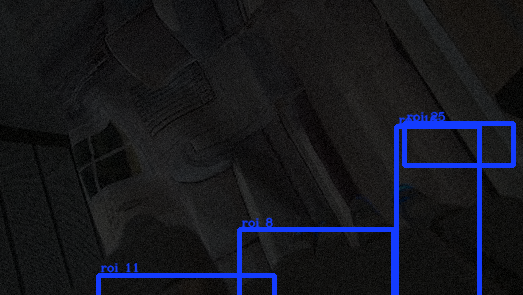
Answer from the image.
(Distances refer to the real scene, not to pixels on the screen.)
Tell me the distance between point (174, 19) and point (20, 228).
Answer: Approx. 1.185 m.
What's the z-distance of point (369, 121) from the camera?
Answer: Approx. 0.533 m.
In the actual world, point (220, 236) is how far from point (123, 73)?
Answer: Approx. 0.456 m.
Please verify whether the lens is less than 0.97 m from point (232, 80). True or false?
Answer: True.
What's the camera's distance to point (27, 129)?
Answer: Approx. 1.520 m.
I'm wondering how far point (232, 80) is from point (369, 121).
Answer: Approx. 0.314 m.
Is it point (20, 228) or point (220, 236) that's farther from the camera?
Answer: Point (20, 228).
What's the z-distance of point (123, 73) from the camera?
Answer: Approx. 0.768 m.
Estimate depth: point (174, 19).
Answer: Approx. 0.704 m.
